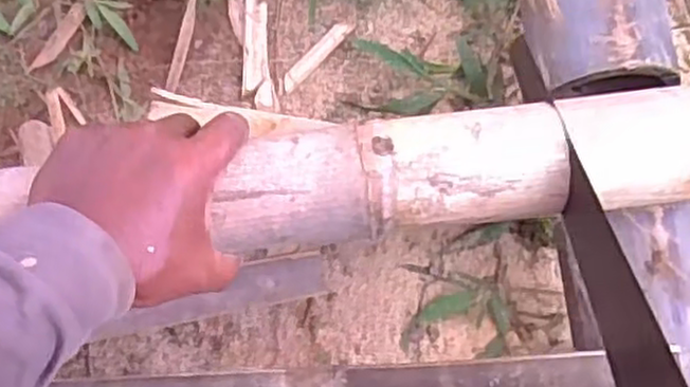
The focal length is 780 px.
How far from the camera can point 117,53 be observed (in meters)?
0.657

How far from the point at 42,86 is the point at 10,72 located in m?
0.029

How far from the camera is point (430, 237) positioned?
0.644m

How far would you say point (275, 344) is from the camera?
593 millimetres

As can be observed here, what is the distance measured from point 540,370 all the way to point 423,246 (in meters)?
0.182

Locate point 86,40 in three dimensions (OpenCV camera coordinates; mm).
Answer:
(-219, -130, 651)

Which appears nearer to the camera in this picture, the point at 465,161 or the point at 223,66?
the point at 465,161

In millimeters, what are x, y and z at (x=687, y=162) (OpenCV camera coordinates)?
(194, -17, 466)

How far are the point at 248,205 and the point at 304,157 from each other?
0.138ft

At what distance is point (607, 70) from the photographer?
54.4cm

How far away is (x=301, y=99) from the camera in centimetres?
67.1

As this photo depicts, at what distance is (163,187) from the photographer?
0.396 metres

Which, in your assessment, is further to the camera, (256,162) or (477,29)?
(477,29)

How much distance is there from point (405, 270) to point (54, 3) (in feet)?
1.215

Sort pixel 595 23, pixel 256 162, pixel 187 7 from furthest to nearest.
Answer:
pixel 187 7 > pixel 595 23 > pixel 256 162

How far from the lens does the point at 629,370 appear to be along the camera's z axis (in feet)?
1.319

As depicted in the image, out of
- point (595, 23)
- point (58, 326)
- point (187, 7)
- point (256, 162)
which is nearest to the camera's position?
point (58, 326)

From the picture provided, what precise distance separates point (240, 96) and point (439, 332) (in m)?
0.255

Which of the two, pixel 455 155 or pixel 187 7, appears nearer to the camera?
pixel 455 155

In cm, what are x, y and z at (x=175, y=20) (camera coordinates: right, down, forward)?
(-14.9, -15.2, 67.9)

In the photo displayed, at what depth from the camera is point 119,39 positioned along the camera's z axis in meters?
0.660

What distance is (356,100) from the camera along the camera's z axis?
670mm

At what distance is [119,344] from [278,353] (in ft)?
0.396
